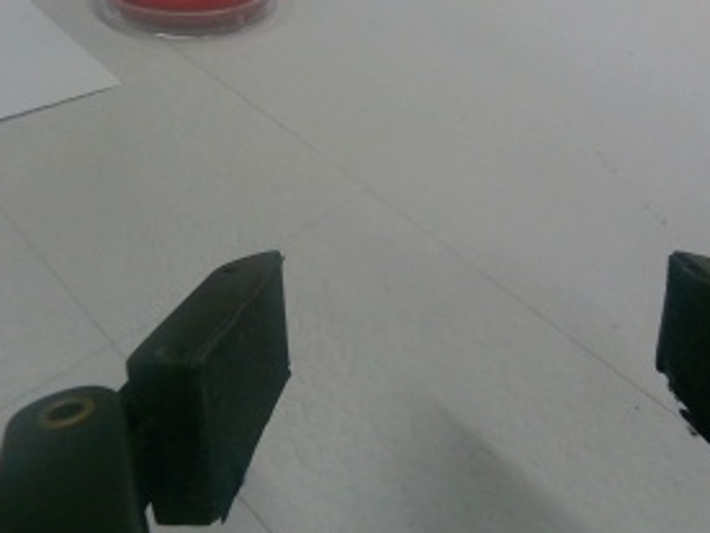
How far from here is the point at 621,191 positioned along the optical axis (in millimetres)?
201

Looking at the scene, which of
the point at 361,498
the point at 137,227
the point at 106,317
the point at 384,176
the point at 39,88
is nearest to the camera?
the point at 361,498

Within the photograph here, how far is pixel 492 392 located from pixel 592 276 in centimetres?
5.7

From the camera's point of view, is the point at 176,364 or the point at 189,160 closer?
the point at 176,364

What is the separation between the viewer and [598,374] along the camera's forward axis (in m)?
0.149

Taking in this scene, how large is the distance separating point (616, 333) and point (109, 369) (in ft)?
0.455

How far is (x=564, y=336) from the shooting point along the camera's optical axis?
15.8 cm

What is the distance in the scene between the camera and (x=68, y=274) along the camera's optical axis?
0.548 ft

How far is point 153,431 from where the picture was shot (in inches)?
2.64

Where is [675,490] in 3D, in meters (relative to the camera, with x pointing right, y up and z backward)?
(0.078, -0.055, -0.129)

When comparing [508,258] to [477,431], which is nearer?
[477,431]

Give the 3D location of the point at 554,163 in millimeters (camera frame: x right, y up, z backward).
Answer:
(78, 40, -209)

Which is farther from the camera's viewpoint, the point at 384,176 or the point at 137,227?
the point at 384,176

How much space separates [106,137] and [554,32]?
8.60 inches

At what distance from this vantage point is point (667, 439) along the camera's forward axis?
0.137 m

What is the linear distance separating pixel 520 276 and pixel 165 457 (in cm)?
12.9

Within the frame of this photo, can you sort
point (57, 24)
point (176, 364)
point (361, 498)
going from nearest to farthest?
1. point (176, 364)
2. point (361, 498)
3. point (57, 24)

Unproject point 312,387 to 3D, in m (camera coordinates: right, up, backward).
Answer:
(-0.010, -0.031, -0.146)

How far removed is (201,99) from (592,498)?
0.632ft

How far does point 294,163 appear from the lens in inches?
7.97

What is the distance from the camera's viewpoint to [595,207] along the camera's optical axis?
19.4 cm

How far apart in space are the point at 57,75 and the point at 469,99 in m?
0.163

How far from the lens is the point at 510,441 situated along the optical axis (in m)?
0.137
